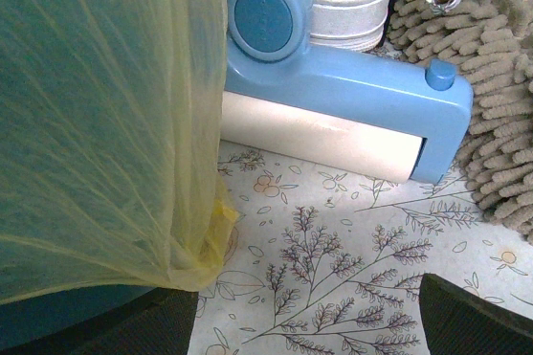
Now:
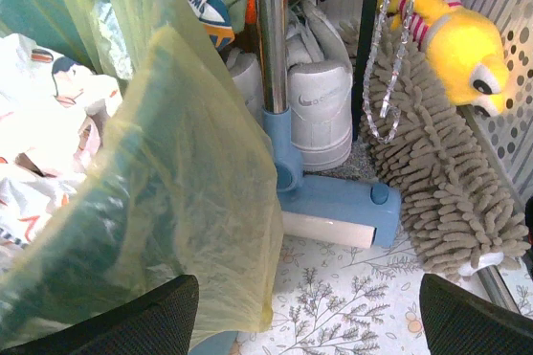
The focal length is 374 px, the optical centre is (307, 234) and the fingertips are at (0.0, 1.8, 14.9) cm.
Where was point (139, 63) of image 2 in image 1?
out of view
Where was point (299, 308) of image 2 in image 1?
[283, 268]
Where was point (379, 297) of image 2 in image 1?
[418, 260]
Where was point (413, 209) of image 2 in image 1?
[480, 124]
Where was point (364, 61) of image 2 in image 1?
out of view
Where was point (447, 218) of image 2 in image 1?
out of view
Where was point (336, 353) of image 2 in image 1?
[344, 348]
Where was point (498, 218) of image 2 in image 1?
out of view
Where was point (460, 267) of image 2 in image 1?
out of view
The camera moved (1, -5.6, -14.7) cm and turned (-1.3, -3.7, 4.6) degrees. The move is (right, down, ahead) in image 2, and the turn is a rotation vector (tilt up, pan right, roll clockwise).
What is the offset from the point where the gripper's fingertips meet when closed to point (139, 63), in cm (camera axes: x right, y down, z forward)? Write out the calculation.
Same point in image 1: out of view, so can't triangulate
Depth by eye ≈ 11.5 cm
Right of the camera ≈ -5.3 cm
Down from the camera ≈ -5.4 cm
From the fingertips = (right, down, depth) - fingertips = (-5.3, -5.4, 11.5) - (0.0, 1.8, 14.9) = (-5.3, -7.2, -3.4) cm
Between the fingers? no
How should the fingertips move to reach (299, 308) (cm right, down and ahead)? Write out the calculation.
Same point in image 1: (283, 268)
Lens distortion: small
Corrected for the turn = (283, 268) rotated by (1.3, 3.7, -4.6) degrees = (310, 260)
Shift in y = 260 - 308 = -48 px
Pixels from centre = 260 - 234 = 26 px
Depth = (focal length * move down - pixels from centre * move ahead) / shift = (374 * (-5.6) - 26 * (-14.7)) / (-48) = (-2094.4 - (-382.2)) / (-48) = -1712.2 / (-48) = 35.7 cm
Right of the camera = (x - centre x) * depth / focal length = (299 - 307) * 35.7 / 374 = -0.8 cm
Down from the camera = (y - centre y) * depth / focal length = (308 - 234) * 35.7 / 374 = 7.1 cm
From the fingertips = (right, down, depth) - fingertips = (-0.8, 7.1, 35.7) - (0.0, 1.8, 14.9) = (-0.8, 5.3, 20.8) cm
Between the fingers? no
